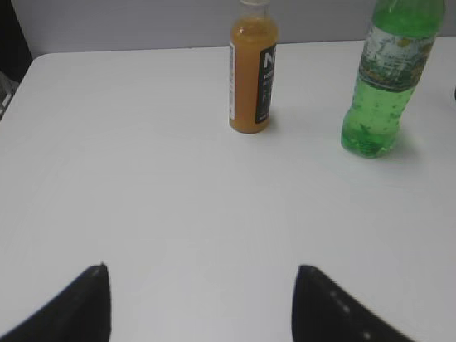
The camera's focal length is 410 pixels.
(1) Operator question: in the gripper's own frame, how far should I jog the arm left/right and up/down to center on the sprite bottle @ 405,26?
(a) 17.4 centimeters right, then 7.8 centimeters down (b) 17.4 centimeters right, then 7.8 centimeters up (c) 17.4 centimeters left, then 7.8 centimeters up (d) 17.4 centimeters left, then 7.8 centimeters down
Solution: b
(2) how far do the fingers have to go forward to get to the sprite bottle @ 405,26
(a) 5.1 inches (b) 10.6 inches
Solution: b
